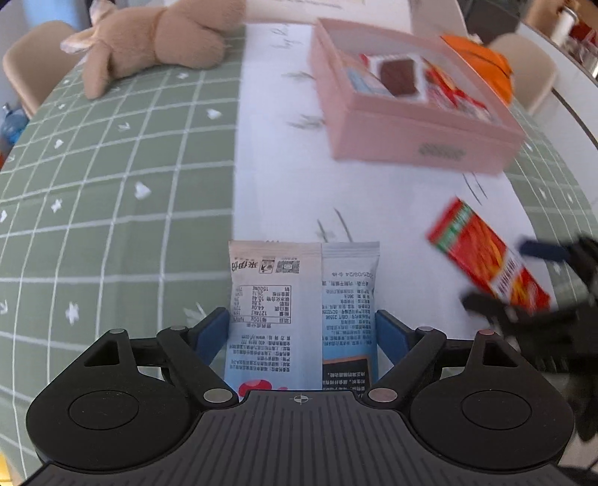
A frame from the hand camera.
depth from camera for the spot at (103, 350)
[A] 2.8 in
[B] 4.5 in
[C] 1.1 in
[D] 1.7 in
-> A
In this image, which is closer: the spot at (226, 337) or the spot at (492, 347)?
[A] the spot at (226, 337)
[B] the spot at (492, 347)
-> B
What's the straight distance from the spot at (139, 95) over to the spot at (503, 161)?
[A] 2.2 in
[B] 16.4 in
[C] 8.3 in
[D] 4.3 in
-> B
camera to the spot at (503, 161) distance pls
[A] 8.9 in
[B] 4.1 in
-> A
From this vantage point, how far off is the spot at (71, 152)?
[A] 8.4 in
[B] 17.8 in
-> A
